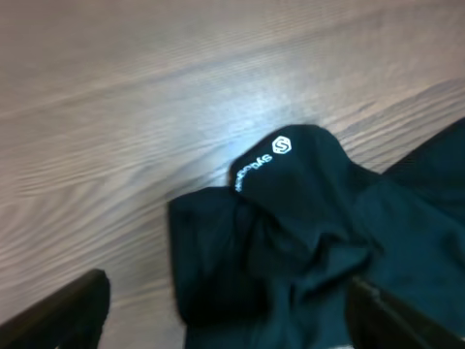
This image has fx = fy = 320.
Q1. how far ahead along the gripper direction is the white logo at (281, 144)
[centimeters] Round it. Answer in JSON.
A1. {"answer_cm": 22}

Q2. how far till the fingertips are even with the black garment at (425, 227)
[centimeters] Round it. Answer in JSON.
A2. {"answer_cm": 19}

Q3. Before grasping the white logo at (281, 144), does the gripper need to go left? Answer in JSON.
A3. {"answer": false}

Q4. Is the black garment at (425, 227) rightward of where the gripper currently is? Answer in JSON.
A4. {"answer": true}

